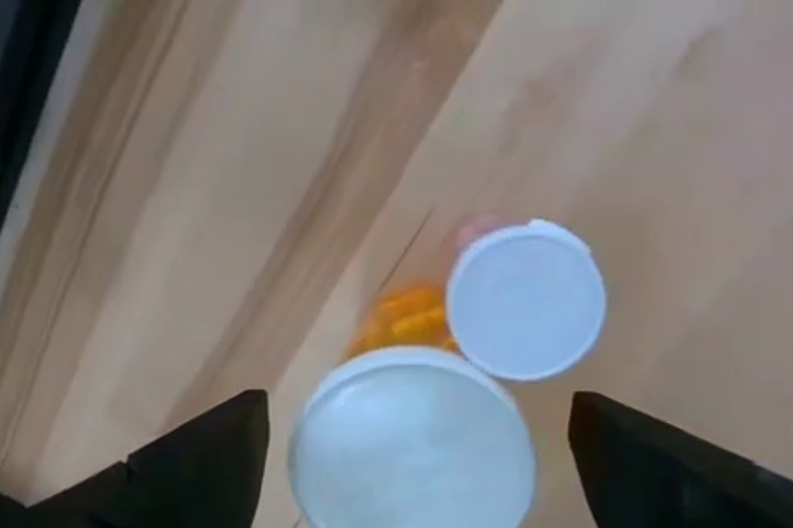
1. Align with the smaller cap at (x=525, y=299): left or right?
Right
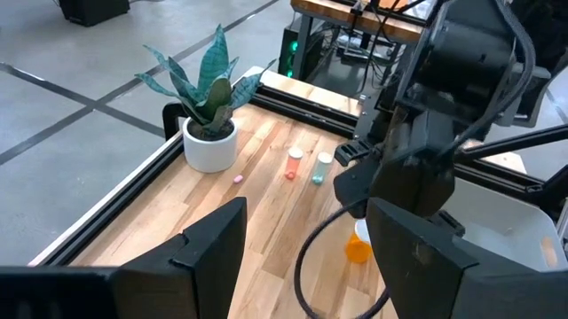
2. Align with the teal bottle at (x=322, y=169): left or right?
Right
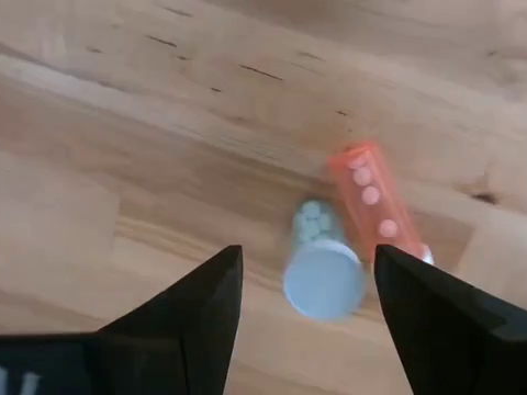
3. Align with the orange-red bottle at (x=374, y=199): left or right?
Right
